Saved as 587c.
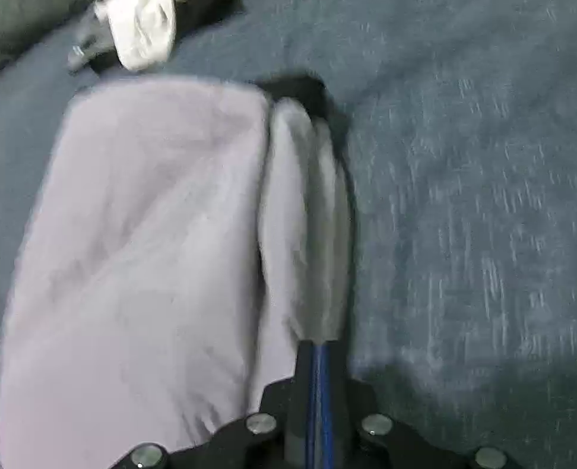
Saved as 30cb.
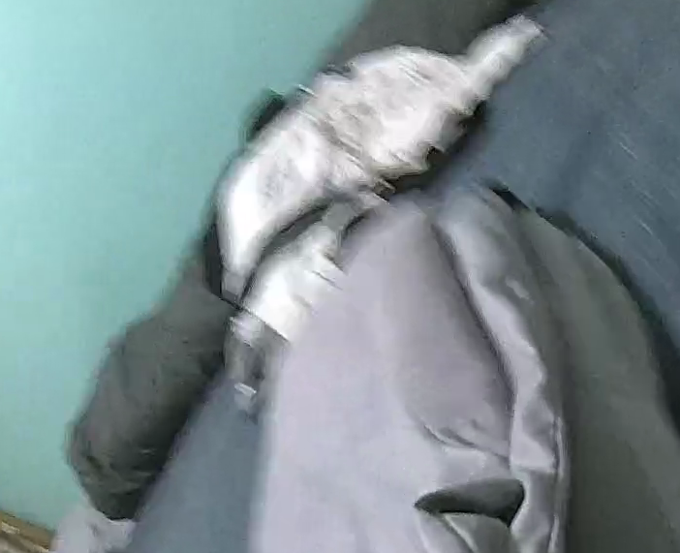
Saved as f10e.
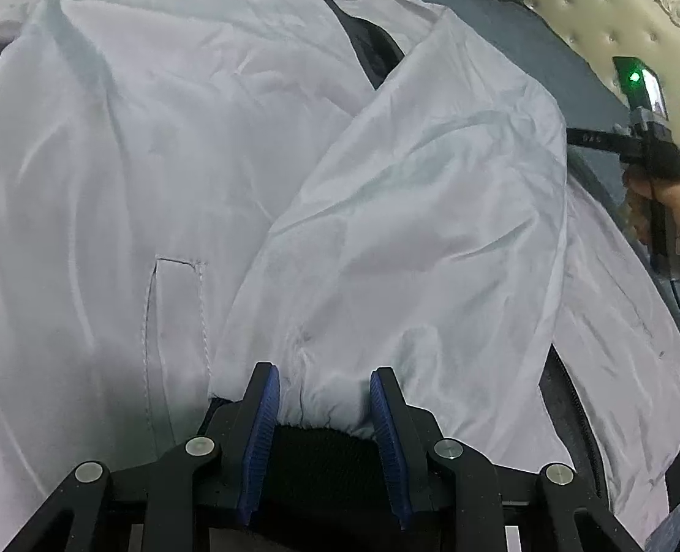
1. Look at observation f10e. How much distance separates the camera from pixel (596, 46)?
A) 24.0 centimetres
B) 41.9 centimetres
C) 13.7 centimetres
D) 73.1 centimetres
D
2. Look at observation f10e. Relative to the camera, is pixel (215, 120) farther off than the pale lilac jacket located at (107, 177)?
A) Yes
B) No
A
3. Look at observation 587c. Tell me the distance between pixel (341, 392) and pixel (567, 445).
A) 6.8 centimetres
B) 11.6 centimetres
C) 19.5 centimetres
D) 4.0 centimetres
B
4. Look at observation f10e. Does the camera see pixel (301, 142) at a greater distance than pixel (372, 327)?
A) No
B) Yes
B
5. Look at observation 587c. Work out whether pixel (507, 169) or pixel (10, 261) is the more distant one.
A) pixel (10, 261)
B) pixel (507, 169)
A
